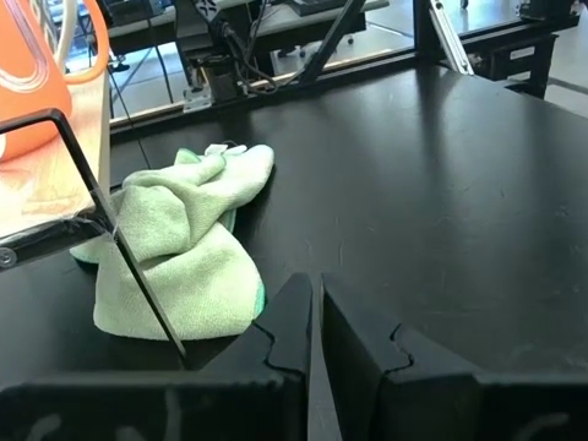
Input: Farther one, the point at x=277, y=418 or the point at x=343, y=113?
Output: point at x=343, y=113
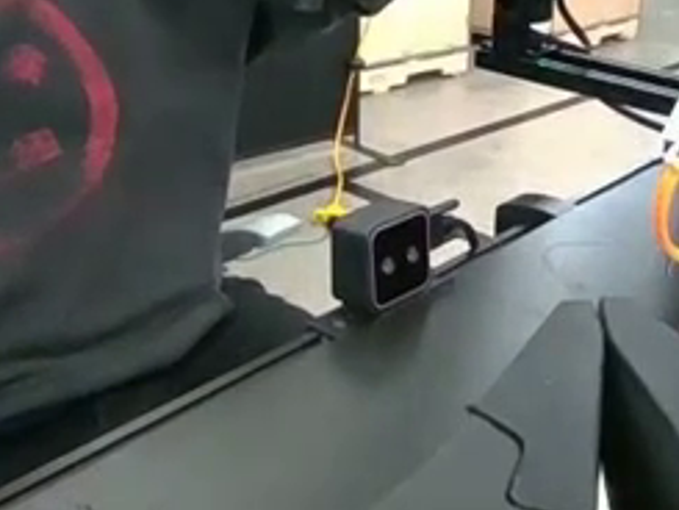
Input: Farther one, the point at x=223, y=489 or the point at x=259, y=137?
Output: point at x=259, y=137
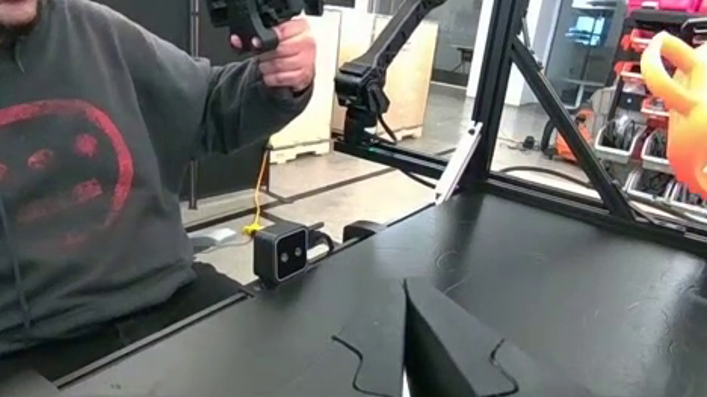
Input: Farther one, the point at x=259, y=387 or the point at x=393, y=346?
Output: point at x=259, y=387
